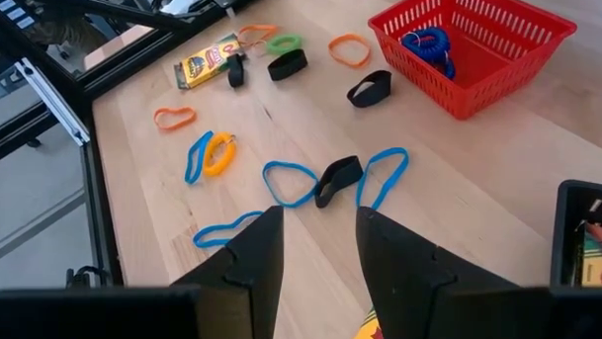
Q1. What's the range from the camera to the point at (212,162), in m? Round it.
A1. 0.38m.

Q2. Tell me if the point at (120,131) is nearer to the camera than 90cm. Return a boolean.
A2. True

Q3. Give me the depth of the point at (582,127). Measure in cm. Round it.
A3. 28cm.

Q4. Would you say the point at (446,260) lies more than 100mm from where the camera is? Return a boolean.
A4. False

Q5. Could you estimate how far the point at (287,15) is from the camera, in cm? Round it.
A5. 52cm.

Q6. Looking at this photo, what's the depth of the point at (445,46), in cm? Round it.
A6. 34cm.

